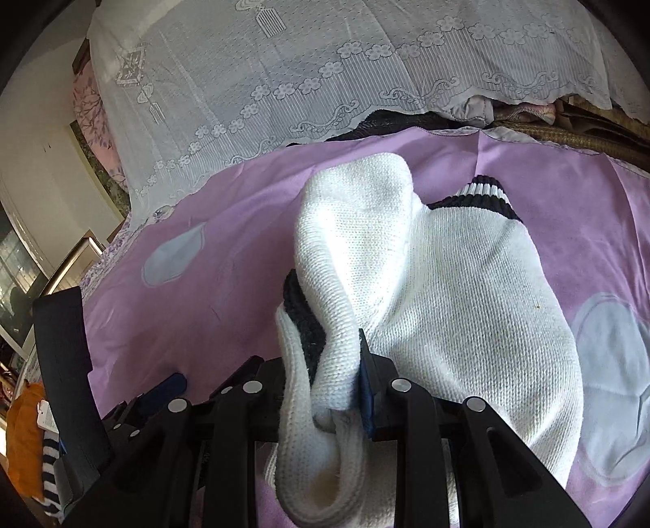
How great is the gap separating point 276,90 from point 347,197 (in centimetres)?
50.8

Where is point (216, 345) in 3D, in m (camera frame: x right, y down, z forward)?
(-0.098, 0.062, 0.200)

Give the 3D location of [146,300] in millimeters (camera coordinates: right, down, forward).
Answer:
(-278, 38, 309)

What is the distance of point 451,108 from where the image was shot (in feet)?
1.228

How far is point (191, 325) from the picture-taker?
22.6 cm

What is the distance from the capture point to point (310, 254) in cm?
12.4

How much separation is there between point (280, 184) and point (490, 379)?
35.0 centimetres

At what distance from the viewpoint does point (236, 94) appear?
18.66 inches

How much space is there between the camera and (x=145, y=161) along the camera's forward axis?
0.627 m

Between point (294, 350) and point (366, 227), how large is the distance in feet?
0.278

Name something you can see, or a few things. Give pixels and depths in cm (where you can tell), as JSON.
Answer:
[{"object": "lace cover", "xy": [284, 81]}, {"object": "lilac bedsheet", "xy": [244, 228], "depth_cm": 32.9}, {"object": "black-and-white striped cuff", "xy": [482, 195], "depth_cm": 15.7}]

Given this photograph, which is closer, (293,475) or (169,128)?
(293,475)

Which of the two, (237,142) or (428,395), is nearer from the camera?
(428,395)

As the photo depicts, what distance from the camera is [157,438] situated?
0.050 meters

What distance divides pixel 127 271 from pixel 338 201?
1.684 feet

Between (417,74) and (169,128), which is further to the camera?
(169,128)

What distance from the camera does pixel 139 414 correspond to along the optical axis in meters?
0.118

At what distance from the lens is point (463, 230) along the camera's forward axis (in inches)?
5.54
